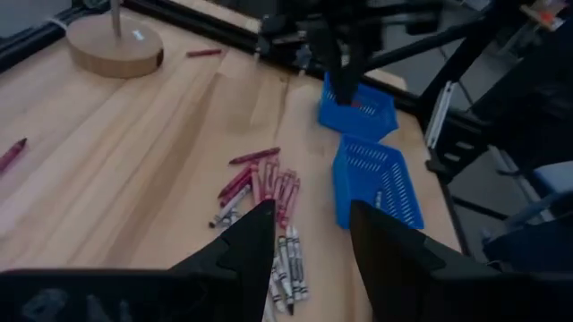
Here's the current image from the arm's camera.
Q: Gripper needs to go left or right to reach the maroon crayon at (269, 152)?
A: Easy: left.
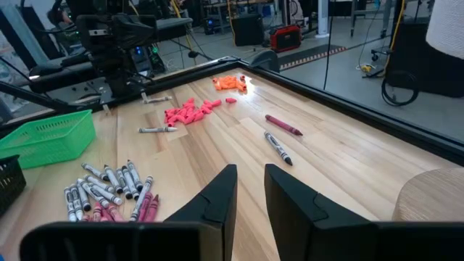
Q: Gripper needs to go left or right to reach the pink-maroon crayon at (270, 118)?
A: Easy: right.
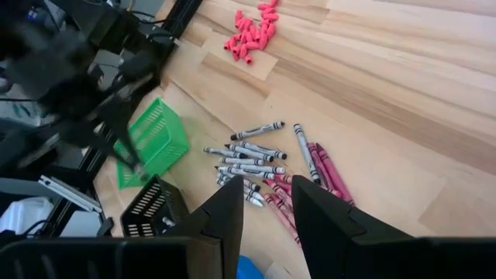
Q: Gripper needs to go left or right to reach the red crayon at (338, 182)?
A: Easy: right.
